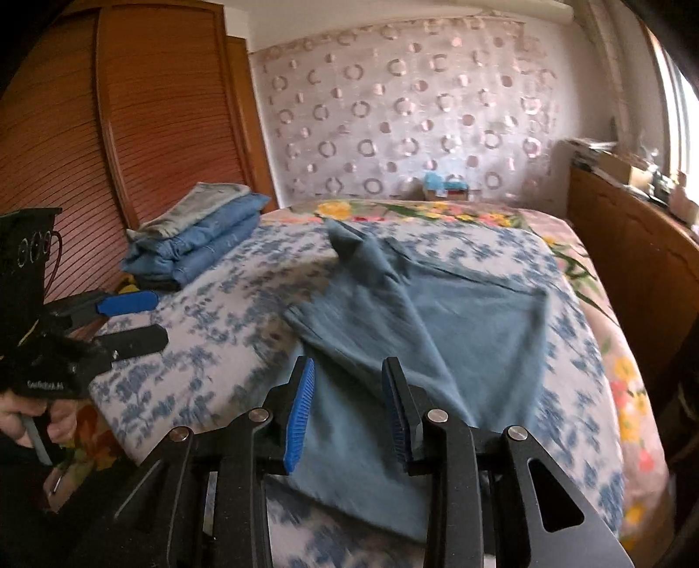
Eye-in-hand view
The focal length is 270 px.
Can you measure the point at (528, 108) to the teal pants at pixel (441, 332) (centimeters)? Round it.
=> 205 cm.
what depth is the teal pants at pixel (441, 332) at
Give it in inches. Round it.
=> 9 in.
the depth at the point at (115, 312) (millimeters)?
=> 218 mm.
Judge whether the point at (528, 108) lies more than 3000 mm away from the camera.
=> No.
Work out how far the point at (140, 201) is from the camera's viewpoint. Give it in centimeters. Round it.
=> 76 cm.
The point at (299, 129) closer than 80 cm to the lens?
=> No.
